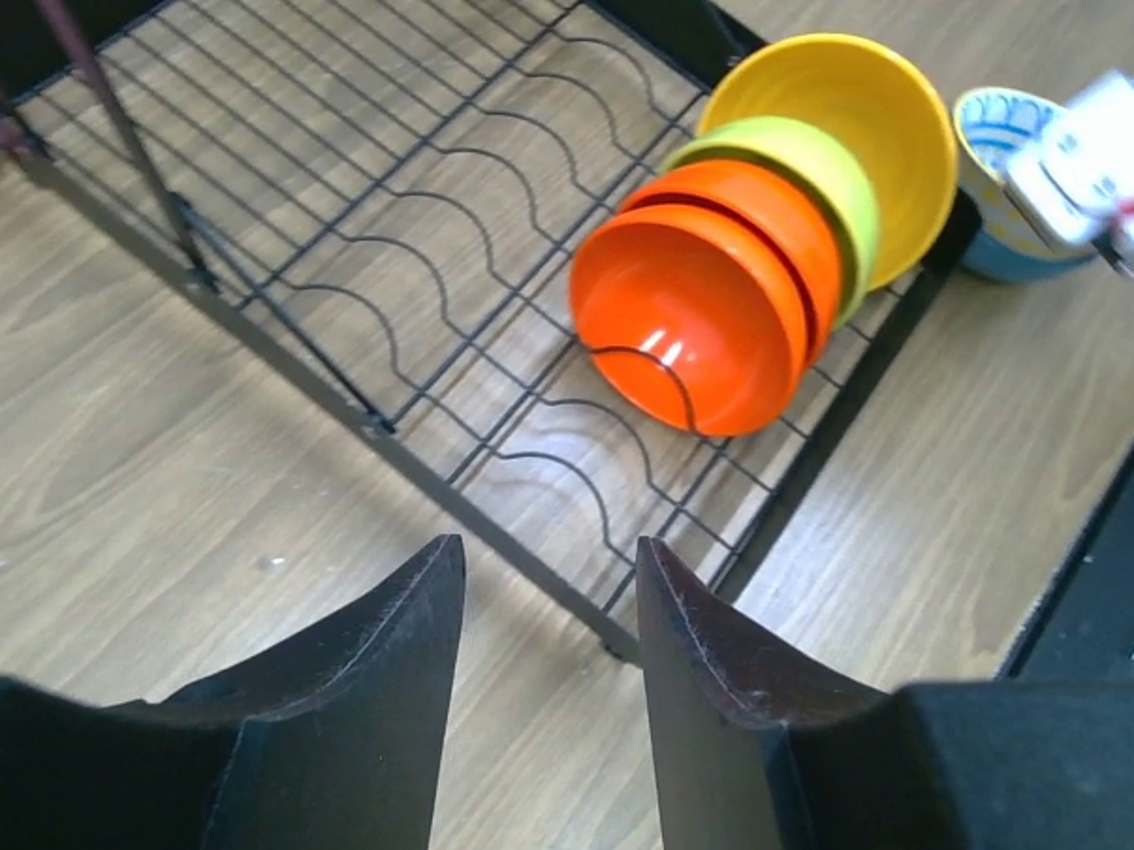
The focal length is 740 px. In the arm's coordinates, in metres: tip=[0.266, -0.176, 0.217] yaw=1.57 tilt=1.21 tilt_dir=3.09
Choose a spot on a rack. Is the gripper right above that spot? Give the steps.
Rack: at (369, 183)
Spot straight below the gripper: (502, 644)
Offset right in the image ≈ -0.080 m
Offset up in the image ≈ 0.238 m
Image right, in the arm's axes = (cos(yaw), sin(yaw)) = (cos(1.57), sin(1.57)) = (0.001, 1.000)
Image up, in the arm's axes = (-sin(yaw), cos(yaw)) = (-1.000, 0.001)
Move = offset right × image right + offset up × image up = -0.080 × (0.001, 1.000) + 0.238 × (-1.000, 0.001) = (-0.238, -0.080) m
Target = tip + move = (0.266, -0.176) + (-0.238, -0.080) = (0.028, -0.256) m
Length of the move = √((-0.238)² + (-0.080)²) = 0.251 m
Lined up (within 0.02 m)? 0.251 ≥ 0.02, so no
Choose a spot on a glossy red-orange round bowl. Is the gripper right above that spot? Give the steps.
Glossy red-orange round bowl: at (685, 305)
Spot straight below the gripper: (502, 644)
Offset right in the image ≈ 0.076 m
Offset up in the image ≈ 0.147 m
Image right, in the arm's axes = (cos(yaw), sin(yaw)) = (cos(1.57), sin(1.57)) = (0.001, 1.000)
Image up, in the arm's axes = (-sin(yaw), cos(yaw)) = (-1.000, 0.001)
Move = offset right × image right + offset up × image up = 0.076 × (0.001, 1.000) + 0.147 × (-1.000, 0.001) = (-0.147, 0.076) m
Target = tip + move = (0.266, -0.176) + (-0.147, 0.076) = (0.119, -0.100) m
Length of the move = √((-0.147)² + 0.076²) = 0.165 m
Lined up (within 0.02 m)? 0.165 ≥ 0.02, so no
